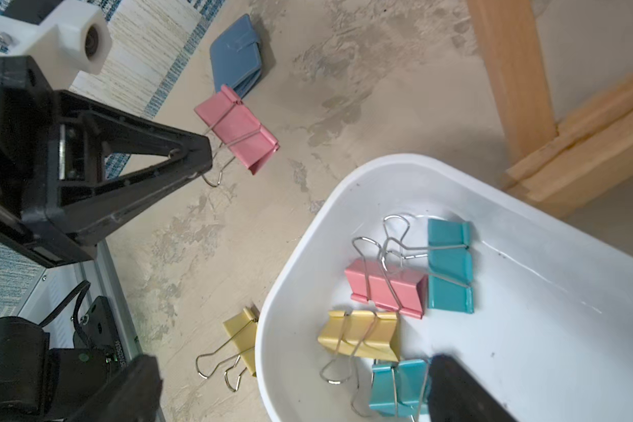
Toward the yellow clip located at column 381, row 345, the pink clip located at column 408, row 281 must move in the image in this vertical direction: down.
Toward the pink clip located at column 408, row 281, the teal clip located at column 391, row 400 must move in the image in this vertical direction: up.
